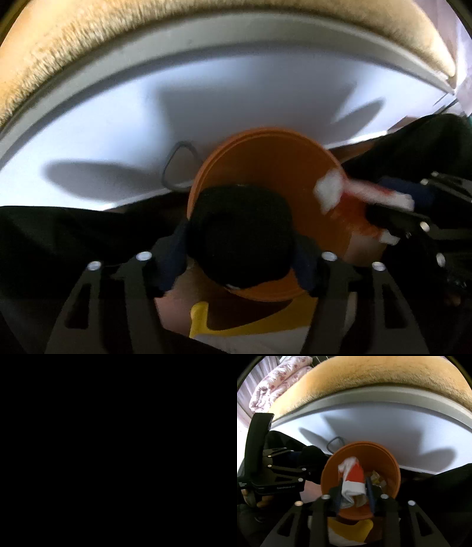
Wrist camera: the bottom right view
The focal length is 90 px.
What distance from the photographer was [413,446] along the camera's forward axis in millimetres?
220

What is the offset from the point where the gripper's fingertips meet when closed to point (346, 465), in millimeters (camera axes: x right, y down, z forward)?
(-15, -24, 8)

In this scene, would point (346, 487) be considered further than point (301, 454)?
No

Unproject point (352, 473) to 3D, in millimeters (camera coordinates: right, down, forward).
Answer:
(-4, 22, 119)

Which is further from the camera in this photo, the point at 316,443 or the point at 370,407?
the point at 316,443

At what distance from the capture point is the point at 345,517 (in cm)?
21.2

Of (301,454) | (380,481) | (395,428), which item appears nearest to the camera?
(301,454)

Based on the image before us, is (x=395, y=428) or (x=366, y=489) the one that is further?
(x=395, y=428)

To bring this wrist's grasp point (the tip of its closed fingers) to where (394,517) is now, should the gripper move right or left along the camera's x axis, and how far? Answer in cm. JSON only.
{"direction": "right", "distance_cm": 2.8}

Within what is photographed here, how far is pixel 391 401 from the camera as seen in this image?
110mm

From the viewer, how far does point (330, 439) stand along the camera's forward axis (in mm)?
345

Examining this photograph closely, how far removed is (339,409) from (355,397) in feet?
0.258

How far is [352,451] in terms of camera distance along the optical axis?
0.322 metres

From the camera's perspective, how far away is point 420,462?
28.1 centimetres

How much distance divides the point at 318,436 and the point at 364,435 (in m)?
0.209

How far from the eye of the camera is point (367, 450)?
12.11 inches

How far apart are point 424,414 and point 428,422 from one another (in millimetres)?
22

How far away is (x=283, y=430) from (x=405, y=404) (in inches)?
22.73

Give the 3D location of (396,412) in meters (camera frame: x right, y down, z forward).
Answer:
(0.079, -0.087, 0.144)

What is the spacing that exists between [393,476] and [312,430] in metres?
0.340

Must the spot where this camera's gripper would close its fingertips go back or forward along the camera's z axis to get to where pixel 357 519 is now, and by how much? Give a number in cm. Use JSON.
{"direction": "forward", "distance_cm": 7.2}

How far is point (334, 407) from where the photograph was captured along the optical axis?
0.593ft

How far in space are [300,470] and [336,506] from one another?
0.285 feet

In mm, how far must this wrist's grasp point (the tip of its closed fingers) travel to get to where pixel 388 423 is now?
144

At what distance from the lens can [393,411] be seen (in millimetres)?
146

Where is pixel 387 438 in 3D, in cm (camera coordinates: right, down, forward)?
(8.8, -5.4, 23.4)

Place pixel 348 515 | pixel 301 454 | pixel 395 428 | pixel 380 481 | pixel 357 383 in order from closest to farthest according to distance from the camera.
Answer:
1. pixel 357 383
2. pixel 301 454
3. pixel 395 428
4. pixel 348 515
5. pixel 380 481
